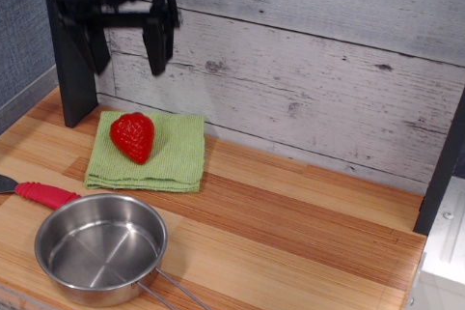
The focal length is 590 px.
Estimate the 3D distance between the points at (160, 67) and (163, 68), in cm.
0.3
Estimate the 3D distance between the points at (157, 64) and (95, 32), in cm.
6.1
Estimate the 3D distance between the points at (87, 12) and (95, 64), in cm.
4.0
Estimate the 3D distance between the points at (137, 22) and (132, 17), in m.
0.005
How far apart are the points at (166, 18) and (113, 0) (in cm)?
4.1
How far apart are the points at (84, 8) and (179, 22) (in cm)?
8.0
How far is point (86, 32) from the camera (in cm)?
45.8
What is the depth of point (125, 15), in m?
0.445
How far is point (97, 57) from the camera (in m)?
0.480
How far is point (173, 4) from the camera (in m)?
0.427
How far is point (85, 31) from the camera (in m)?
0.456
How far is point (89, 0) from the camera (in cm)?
43.4
